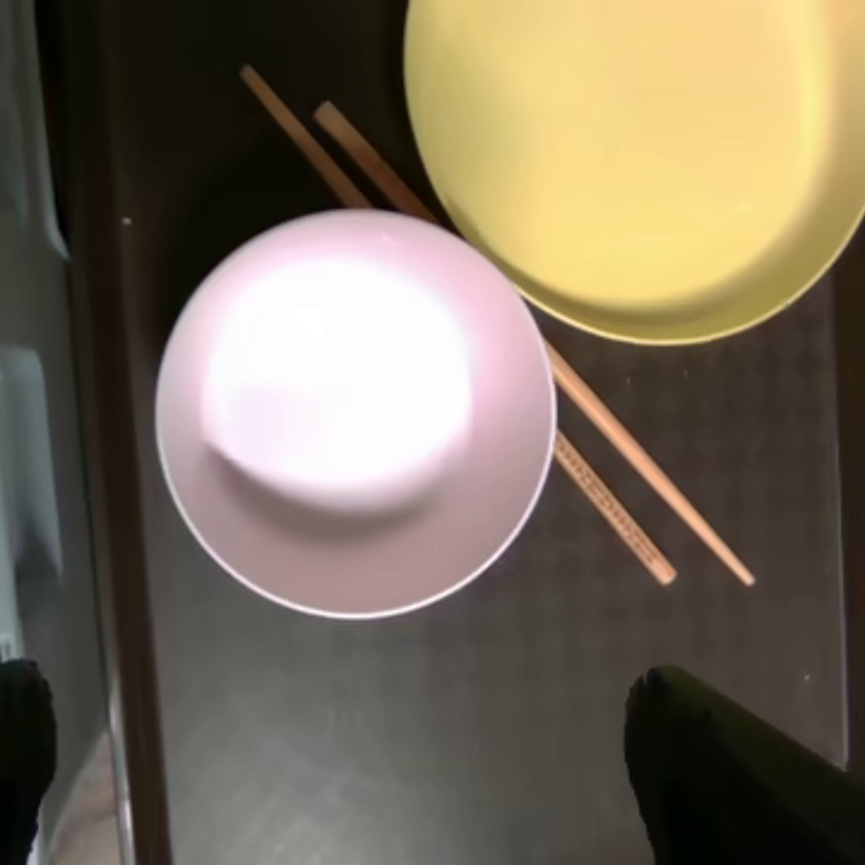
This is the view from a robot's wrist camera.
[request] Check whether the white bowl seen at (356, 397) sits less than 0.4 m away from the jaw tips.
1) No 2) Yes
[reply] 2
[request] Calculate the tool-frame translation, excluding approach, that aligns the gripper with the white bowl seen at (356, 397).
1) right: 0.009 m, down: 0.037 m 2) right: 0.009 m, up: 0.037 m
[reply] 1
